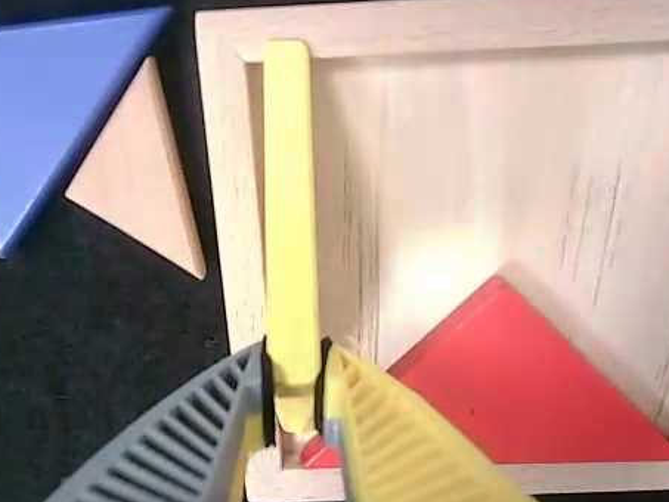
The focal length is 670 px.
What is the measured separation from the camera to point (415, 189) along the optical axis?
5.72 inches

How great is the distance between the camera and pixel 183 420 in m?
0.104

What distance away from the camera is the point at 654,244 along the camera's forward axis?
0.492ft

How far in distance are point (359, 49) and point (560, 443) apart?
0.333 feet

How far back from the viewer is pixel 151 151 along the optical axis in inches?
5.43

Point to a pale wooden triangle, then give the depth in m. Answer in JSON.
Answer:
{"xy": [141, 176], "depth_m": 0.139}

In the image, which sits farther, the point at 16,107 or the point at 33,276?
the point at 33,276

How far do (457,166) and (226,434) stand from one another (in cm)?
7.6

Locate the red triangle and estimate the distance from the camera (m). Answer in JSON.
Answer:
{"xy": [525, 389], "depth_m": 0.154}

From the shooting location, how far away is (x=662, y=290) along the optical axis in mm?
154

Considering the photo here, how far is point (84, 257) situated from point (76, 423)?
1.78 inches

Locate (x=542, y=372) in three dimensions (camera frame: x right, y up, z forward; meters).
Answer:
(0.047, -0.028, 0.153)

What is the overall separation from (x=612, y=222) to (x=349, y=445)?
8.2 centimetres

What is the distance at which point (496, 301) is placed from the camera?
14.8 centimetres

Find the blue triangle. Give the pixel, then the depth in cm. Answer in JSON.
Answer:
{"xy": [37, 101], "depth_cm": 13.2}

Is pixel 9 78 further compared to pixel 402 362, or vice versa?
pixel 402 362

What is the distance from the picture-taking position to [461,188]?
0.145 m

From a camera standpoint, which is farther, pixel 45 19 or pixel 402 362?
pixel 402 362

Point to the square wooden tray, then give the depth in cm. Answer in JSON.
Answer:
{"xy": [480, 28], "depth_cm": 13.1}

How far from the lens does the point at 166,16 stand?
131 millimetres

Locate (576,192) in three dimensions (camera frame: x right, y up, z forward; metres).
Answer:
(0.052, 0.012, 0.146)
